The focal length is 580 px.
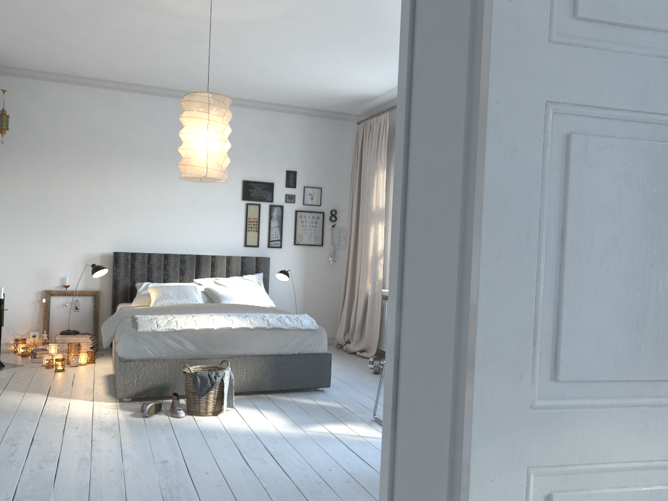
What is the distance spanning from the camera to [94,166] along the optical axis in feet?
19.9

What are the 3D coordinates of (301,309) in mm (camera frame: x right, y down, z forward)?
(-389, 583, 6969)

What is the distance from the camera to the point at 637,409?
3.91 feet

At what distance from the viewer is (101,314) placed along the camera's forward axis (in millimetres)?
6128

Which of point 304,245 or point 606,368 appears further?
point 304,245

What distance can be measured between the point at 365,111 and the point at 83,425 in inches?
184

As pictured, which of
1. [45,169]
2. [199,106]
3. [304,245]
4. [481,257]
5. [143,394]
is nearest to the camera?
[481,257]

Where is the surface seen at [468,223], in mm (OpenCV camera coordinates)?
(272, -76, 1167)

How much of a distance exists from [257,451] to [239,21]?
301 centimetres

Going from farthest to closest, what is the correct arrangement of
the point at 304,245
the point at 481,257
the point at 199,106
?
the point at 304,245, the point at 199,106, the point at 481,257

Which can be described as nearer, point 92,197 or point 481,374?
point 481,374

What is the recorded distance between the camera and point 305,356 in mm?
4669

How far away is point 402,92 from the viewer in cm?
142

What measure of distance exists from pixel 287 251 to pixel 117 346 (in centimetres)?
293

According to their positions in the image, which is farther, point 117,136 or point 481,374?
point 117,136

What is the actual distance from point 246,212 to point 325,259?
1.13 metres

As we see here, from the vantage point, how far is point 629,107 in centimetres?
117

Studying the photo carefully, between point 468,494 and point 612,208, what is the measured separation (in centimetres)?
63

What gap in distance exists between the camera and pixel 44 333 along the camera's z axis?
587 cm

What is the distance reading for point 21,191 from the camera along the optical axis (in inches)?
229

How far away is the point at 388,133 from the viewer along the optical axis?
6.55 m

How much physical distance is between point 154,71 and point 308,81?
1498mm

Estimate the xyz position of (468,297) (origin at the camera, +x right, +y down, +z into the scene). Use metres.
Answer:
(0.27, 0.07, 1.16)
